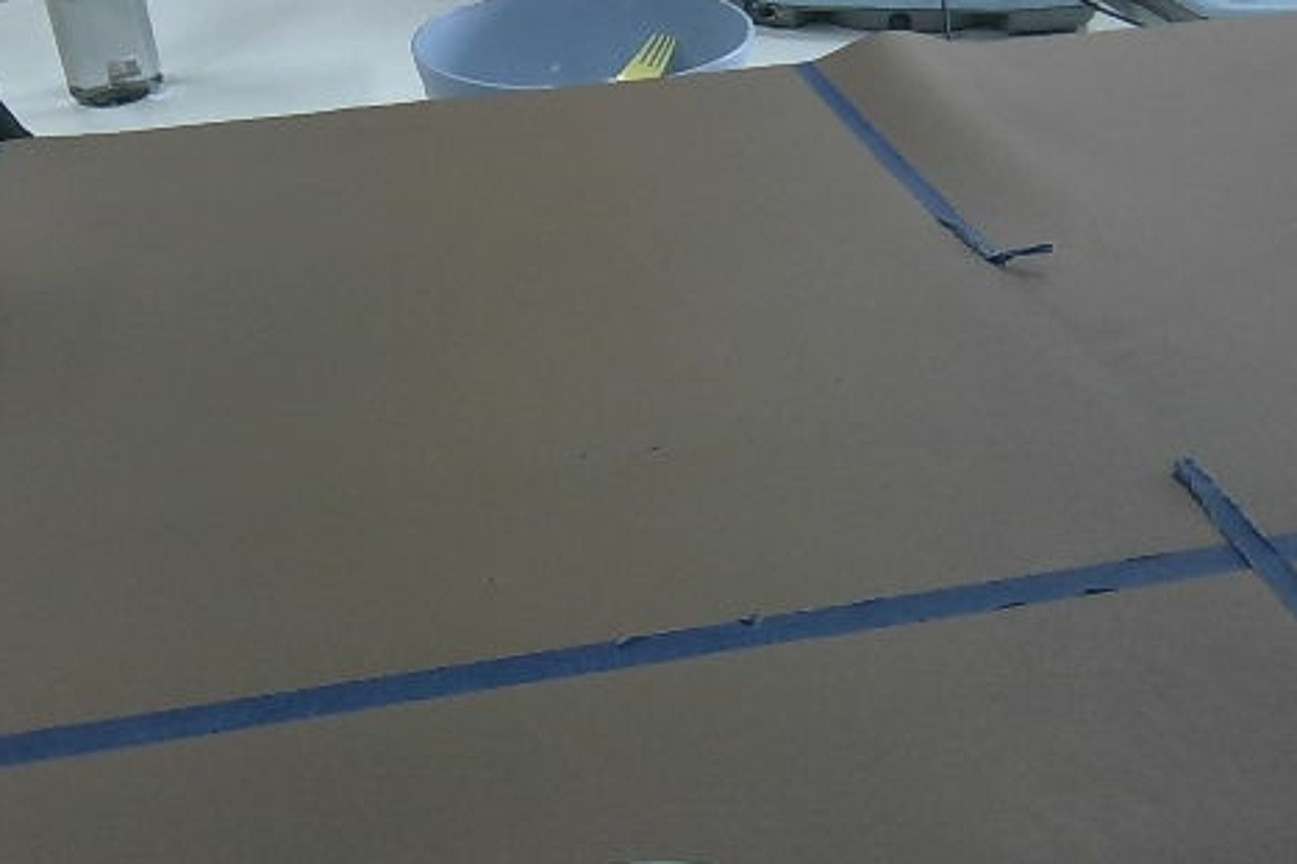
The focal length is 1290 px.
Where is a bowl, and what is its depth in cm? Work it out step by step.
Pixel: (567, 31)
Edges: (412, 50), (749, 19)
Apparent size = sqrt((749 - 412)^2 + (50 - 19)^2) = 338 px
Physical size ≈ 19.6 cm
Distance from the camera = focal length * physical size / apparent size = 1290 * 19.6 / 338 = 74.8 cm
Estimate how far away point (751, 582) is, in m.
0.336
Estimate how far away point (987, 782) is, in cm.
27.9
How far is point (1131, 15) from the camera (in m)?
1.009
